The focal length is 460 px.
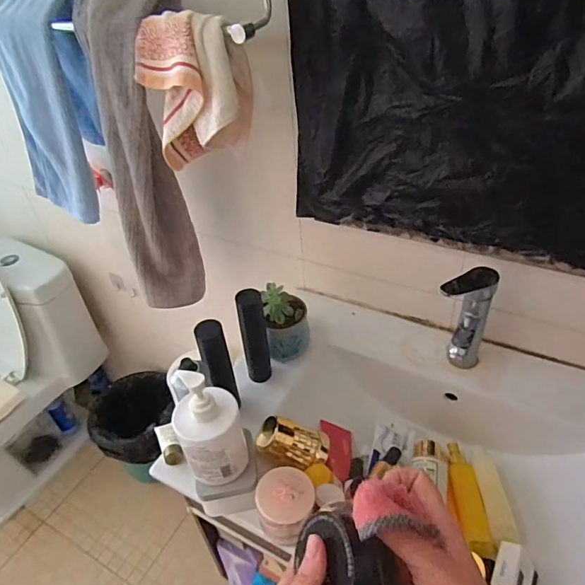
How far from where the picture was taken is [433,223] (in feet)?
2.309

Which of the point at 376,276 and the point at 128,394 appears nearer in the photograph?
the point at 376,276

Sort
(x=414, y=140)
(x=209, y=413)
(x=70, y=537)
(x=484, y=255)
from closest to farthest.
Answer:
(x=209, y=413), (x=414, y=140), (x=484, y=255), (x=70, y=537)

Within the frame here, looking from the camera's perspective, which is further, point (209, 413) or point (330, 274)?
point (330, 274)

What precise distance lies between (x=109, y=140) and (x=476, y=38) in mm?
538

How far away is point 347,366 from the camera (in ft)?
2.781

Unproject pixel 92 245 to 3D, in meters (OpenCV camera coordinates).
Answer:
(-0.555, -0.131, 1.259)

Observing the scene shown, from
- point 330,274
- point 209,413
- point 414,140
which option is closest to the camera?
point 209,413

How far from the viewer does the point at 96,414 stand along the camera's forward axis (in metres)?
1.331

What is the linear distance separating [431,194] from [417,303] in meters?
0.237

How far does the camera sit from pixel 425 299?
83.0 centimetres

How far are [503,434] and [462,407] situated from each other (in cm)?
7.1

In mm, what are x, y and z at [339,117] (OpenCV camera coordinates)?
(70, -258, 672)

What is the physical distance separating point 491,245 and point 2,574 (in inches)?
58.38

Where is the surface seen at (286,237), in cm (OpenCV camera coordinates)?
(-1.1, -10.7, 88.6)

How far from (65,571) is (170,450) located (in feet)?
2.984

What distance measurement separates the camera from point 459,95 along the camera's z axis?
568 mm

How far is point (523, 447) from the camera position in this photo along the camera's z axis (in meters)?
0.717

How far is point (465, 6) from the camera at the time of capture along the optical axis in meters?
0.520

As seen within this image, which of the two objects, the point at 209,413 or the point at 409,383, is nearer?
the point at 209,413

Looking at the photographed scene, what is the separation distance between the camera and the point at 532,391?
71.7cm

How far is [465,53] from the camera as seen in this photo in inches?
21.41

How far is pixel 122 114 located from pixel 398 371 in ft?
1.994
